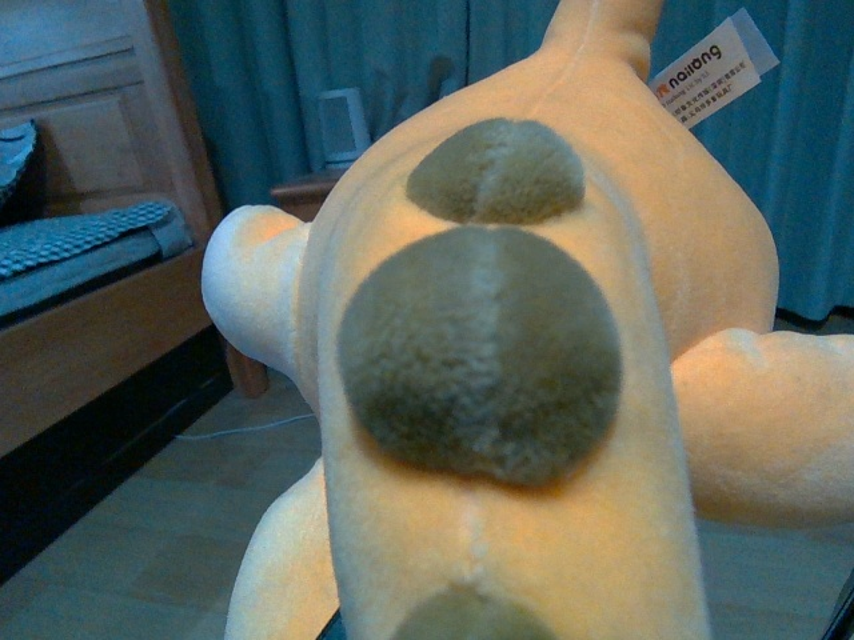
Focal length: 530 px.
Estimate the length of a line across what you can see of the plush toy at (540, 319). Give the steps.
True size ≈ 13.4 cm
Opposite edges: (217, 323), (772, 317)
Size in pixels = sqrt((772 - 217)^2 + (323 - 317)^2) = 555 px
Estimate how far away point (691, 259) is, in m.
0.106
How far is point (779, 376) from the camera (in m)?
0.099
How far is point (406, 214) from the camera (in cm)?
6.5
